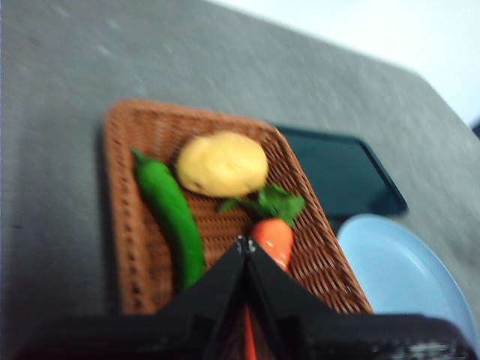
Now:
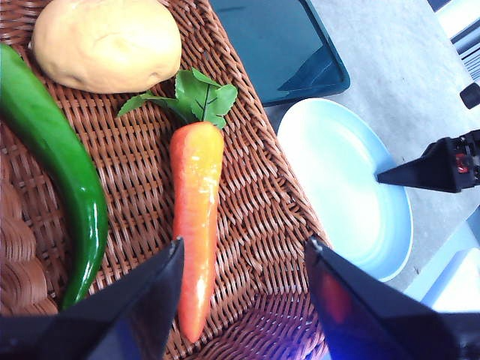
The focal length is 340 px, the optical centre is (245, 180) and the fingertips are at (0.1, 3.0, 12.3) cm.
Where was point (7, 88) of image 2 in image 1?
[158, 185]
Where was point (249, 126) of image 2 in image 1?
[313, 227]
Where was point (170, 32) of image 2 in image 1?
[261, 159]
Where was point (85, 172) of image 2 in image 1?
[194, 242]
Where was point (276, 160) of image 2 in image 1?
[334, 253]
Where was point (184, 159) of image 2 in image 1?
[262, 243]
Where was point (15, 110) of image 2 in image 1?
[160, 199]
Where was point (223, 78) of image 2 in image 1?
[294, 191]
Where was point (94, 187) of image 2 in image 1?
[198, 254]
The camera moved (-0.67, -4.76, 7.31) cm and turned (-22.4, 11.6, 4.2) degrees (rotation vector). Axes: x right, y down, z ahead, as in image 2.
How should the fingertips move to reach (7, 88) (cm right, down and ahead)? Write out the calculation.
Match in image 1: (158, 185)
Lens distortion: small
Corrected for the turn = (158, 185) rotated by (22.4, -11.6, -4.2) degrees = (64, 50)
Shift in x = 64 - 7 = 57 px
Pixels from centre = 64 - 245 = -181 px
Depth = (focal length * move right - pixels from centre * move ahead) / shift = (340 * (-0.67) - (-181) * 7.31) / 57 = (-227.8 - (-1323.11)) / 57 = 1095.31 / 57 = 19.2 cm
Right of the camera = (x - centre x) * depth / focal length = (7 - 245) * 19.2 / 340 = -13.4 cm
Down from the camera = (y - centre y) * depth / focal length = (88 - 180) * 19.2 / 340 = -5.2 cm
Offset = (right, down, depth) - fingertips = (-13.4, -5.2, 19.2) - (0.1, 3.0, 12.3) = (-13.5, -8.2, 6.9) cm
Between the fingers? no
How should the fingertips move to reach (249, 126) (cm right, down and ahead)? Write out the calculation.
Match in image 1: (313, 227)
Lens distortion: small
Corrected for the turn = (313, 227) rotated by (22.4, -11.6, -4.2) degrees = (242, 89)
Shift in y = 89 - 126 = -37 px
Pixels from centre = 89 - 180 = -91 px
Depth = (focal length * move down - pixels from centre * move ahead) / shift = (340 * (-4.76) - (-91) * 7.31) / (-37) = (-1618.4 - (-665.21)) / (-37) = -953.19 / (-37) = 25.8 cm
Right of the camera = (x - centre x) * depth / focal length = (249 - 245) * 25.8 / 340 = 0.3 cm
Down from the camera = (y - centre y) * depth / focal length = (126 - 180) * 25.8 / 340 = -4.1 cm
Offset = (right, down, depth) - fingertips = (0.3, -4.1, 25.8) - (0.1, 3.0, 12.3) = (0.2, -7.1, 13.5) cm
Between the fingers? no
